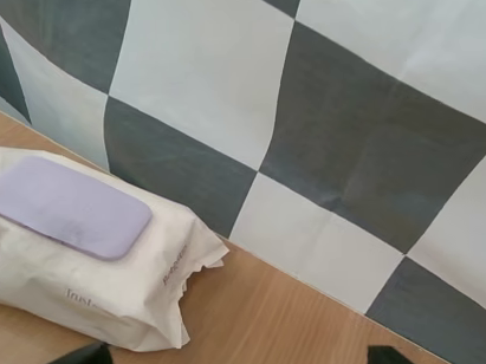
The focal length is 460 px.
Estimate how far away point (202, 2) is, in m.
0.34
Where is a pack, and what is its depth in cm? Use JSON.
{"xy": [54, 272], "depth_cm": 31.9}
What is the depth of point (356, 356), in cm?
43.0
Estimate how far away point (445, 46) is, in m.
0.28
